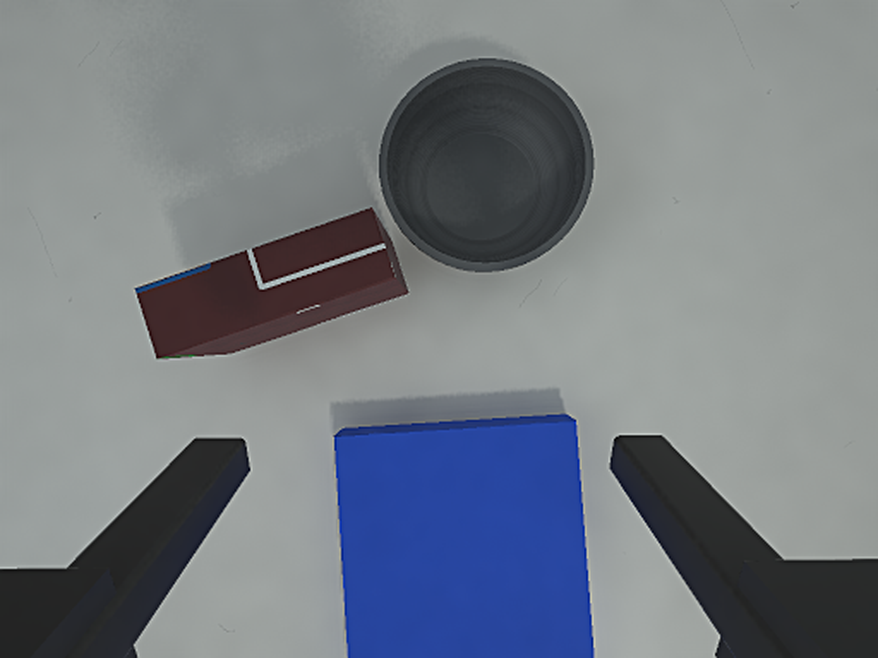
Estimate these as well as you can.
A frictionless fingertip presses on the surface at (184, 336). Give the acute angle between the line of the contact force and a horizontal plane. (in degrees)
89°

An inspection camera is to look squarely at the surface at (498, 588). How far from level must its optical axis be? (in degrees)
90°

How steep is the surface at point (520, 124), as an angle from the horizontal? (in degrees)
40°

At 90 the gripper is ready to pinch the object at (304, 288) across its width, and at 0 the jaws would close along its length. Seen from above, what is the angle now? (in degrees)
18°

